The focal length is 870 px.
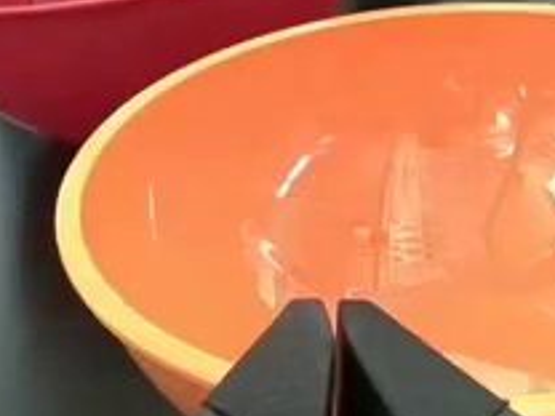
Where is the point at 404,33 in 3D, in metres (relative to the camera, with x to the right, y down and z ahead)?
(0.045, -0.063, 0.314)

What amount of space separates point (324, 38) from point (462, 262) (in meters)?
0.09

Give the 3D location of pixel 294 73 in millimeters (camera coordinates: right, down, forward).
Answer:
(6, -48, 310)

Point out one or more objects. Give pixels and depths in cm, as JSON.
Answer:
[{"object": "orange bowl", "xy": [497, 214], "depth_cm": 30.7}]

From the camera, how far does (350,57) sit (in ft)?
1.03

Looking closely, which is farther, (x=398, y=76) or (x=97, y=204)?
(x=398, y=76)

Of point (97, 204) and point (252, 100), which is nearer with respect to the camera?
point (97, 204)

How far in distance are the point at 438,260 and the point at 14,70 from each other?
0.720 feet

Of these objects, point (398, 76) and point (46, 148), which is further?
point (46, 148)

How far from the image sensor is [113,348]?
34.3 cm

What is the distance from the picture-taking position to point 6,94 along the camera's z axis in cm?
42.0

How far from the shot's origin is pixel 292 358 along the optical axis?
85 mm

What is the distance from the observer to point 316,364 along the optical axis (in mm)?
84

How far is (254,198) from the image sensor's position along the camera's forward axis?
0.30 meters

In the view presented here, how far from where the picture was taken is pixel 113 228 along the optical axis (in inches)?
9.18

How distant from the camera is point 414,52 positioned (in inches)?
12.37

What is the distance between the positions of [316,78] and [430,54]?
0.138ft

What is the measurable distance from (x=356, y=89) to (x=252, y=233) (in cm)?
6.7
